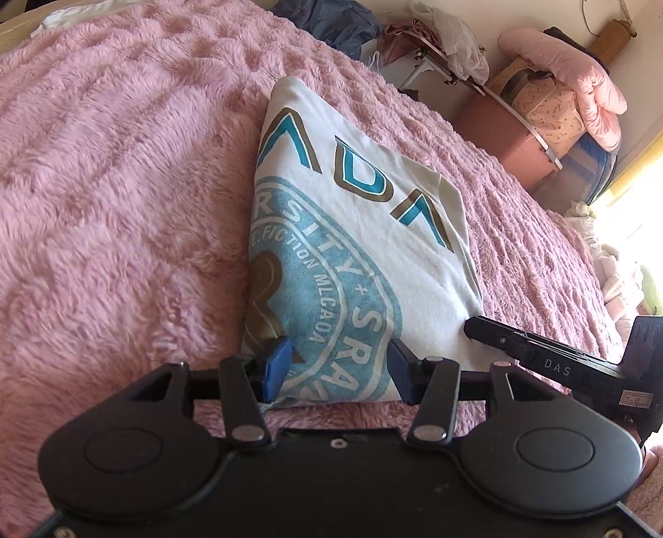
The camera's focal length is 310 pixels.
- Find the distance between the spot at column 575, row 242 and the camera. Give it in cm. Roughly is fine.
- 112 cm
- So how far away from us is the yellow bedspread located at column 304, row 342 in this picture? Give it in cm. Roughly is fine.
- I can't tell, because I don't see any yellow bedspread.
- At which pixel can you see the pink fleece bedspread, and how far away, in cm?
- column 124, row 186, 15 cm
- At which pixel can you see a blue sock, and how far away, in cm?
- I can't find the blue sock in this picture.
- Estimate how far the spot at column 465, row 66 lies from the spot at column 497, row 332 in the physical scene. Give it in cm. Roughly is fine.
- 143 cm
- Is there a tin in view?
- no
